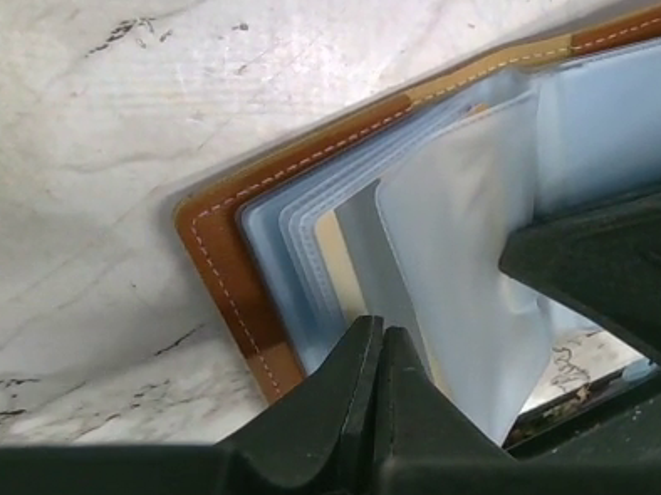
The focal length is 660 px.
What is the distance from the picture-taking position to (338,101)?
0.14 metres

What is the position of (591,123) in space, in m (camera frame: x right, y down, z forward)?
(0.066, -0.032, 0.161)

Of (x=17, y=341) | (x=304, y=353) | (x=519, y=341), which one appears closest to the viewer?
(x=17, y=341)

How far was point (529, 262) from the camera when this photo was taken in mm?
170

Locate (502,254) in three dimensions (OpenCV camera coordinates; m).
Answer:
(0.046, 0.002, 0.174)

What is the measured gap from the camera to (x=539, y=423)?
0.850 feet

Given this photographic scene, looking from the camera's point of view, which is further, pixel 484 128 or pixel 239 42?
pixel 484 128

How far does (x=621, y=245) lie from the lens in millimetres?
159

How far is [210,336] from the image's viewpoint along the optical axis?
157 mm

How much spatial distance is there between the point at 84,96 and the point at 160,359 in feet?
0.20

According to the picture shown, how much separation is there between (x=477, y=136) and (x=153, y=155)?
72 mm

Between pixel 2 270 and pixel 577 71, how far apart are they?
0.432 feet

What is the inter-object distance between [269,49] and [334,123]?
2.2 cm

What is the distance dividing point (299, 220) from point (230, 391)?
0.05m

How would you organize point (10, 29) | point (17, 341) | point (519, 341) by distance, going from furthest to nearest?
point (519, 341), point (17, 341), point (10, 29)

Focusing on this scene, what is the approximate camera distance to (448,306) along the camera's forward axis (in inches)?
6.45

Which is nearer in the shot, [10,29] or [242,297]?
[10,29]

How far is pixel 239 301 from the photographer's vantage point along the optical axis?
0.498ft

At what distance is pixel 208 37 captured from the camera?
0.413 ft

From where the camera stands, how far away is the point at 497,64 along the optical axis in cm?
15.5

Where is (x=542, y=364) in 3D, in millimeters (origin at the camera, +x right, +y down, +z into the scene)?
(67, 37, 200)

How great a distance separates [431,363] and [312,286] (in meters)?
0.04

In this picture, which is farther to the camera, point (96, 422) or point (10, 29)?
point (96, 422)
